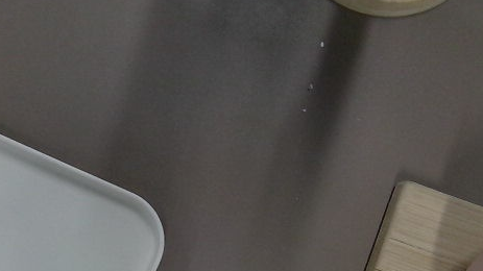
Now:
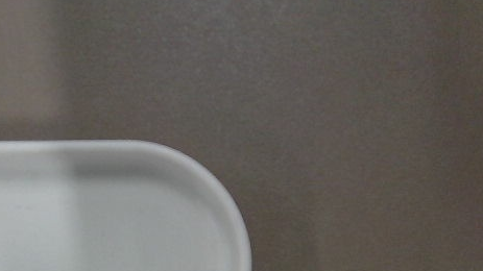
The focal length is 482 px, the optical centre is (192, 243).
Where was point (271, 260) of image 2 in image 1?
[166, 264]
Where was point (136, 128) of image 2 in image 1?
[129, 188]
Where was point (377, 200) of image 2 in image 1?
[217, 255]
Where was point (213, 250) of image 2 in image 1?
[143, 251]
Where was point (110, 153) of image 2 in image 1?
[114, 194]
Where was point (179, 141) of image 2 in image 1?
[146, 200]
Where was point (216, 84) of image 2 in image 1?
[169, 183]
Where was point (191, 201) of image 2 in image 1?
[141, 227]
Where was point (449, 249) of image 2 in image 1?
out of view
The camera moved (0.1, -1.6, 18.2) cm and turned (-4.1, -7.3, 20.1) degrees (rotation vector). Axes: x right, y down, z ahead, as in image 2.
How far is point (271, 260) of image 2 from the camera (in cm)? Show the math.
Match in image 1: (166, 264)
Lens distortion: small
With the camera's turn undone = (166, 264) rotated by (4.1, 7.3, -20.1) degrees = (229, 227)
Disparity in x = 229 - 271 = -42 px
Pixels from centre = 229 - 192 = 37 px
Depth = (focal length * move right - pixels from centre * move ahead) / disparity = (482 * 0.1 - 37 * 18.2) / (-42) = (48.2 - 673.4) / (-42) = -625.2 / (-42) = 14.9 cm
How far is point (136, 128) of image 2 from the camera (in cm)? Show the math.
Match in image 1: (129, 188)
Lens distortion: small
With the camera's turn undone = (129, 188) rotated by (4.1, 7.3, -20.1) degrees = (168, 169)
Disparity in y = 169 - 128 = 41 px
Pixels from centre = 169 - 243 = -74 px
Depth = (focal length * move down - pixels from centre * move ahead) / disparity = (482 * (-1.6) - (-74) * 18.2) / 41 = (-771.2 - (-1346.8)) / 41 = 575.6 / 41 = 14.0 cm
